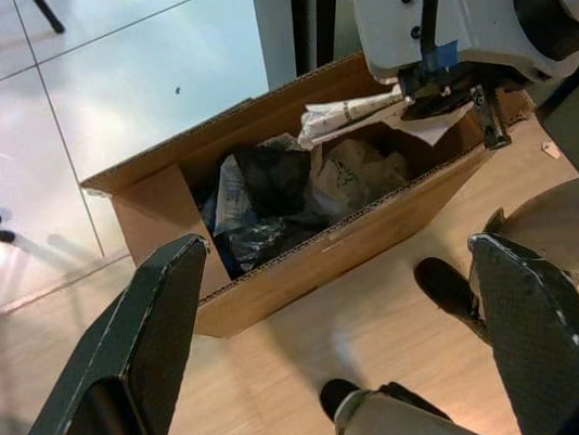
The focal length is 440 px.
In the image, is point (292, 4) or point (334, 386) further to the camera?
point (334, 386)

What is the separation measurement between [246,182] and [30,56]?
0.684 m

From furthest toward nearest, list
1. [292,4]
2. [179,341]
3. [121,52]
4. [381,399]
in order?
1. [121,52]
2. [292,4]
3. [381,399]
4. [179,341]

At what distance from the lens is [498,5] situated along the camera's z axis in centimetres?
20.5

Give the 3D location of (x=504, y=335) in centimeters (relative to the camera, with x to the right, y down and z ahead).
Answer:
(4.5, 2.5, 9.2)

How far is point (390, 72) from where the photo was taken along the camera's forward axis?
0.671ft

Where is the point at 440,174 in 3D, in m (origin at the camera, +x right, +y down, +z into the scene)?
(0.151, -0.043, 0.434)

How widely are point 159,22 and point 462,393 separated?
93.1cm

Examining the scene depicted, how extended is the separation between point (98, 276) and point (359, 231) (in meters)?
0.507

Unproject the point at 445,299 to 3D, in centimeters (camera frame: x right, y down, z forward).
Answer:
(24.3, 12.9, 68.7)

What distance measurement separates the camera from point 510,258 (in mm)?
90

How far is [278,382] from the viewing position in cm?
71.4

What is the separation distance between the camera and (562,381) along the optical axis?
0.237ft

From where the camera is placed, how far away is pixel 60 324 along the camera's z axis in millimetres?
754

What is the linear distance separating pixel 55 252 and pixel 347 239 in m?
0.565

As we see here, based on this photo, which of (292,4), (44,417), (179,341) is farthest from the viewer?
(292,4)

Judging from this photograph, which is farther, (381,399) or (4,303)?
(4,303)

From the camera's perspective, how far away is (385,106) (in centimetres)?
27.7

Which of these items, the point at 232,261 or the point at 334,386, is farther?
the point at 334,386

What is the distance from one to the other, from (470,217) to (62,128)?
0.799 meters

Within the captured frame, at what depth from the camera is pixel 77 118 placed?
0.884 m

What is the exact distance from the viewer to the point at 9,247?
2.620ft

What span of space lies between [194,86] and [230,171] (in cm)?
43.4
